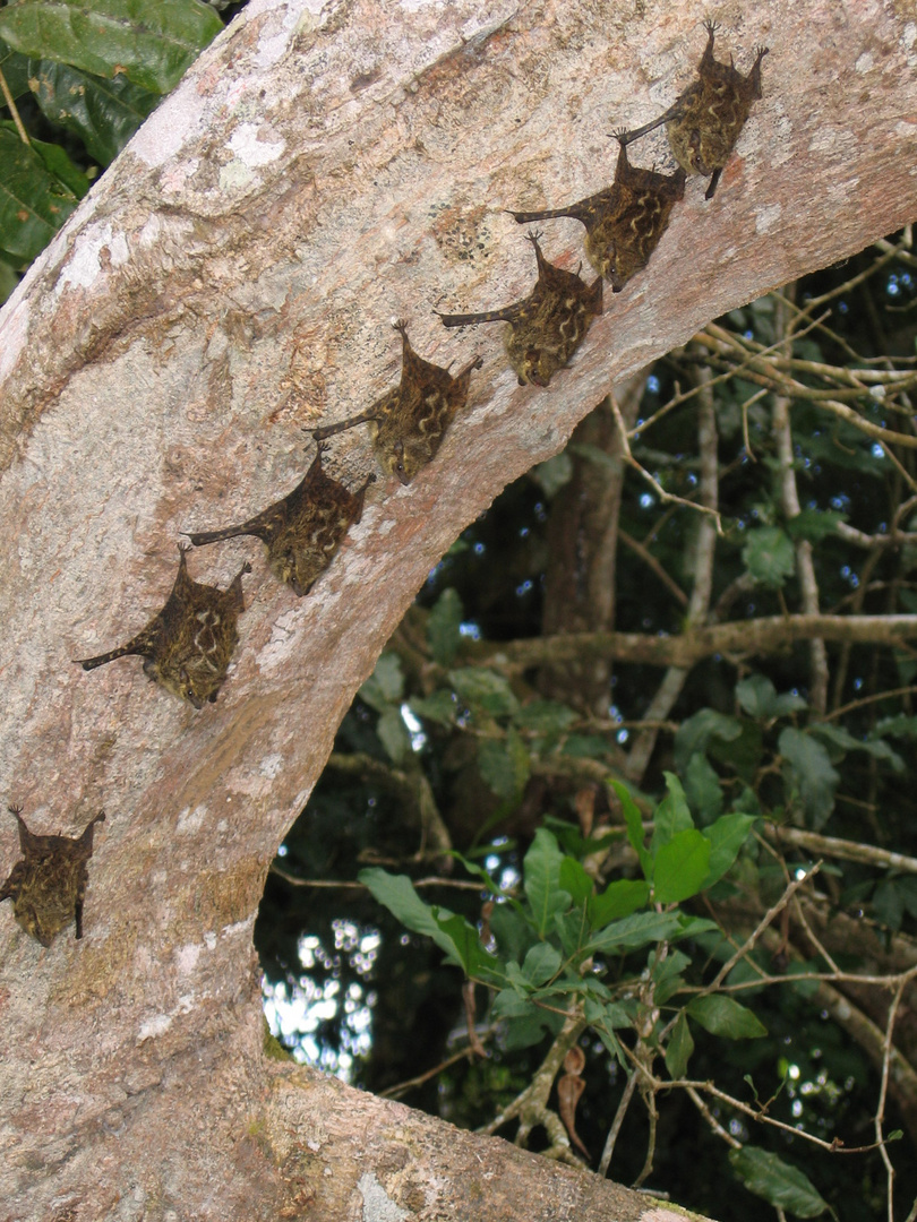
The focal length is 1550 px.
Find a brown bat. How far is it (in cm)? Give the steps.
Position in the image: (301, 527)
Endpoints: (196, 547), (375, 478)
Span in the image = sqrt((375 - 196)**2 + (547 - 478)**2) = 192 px
Physical span ~ 6.2 cm
Depth = focal length * physical span / span in the image = 1550 * 6.2 / 192 = 50.1 cm
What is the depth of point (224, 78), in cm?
45.6
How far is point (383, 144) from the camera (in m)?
0.458
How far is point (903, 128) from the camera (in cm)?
48.1
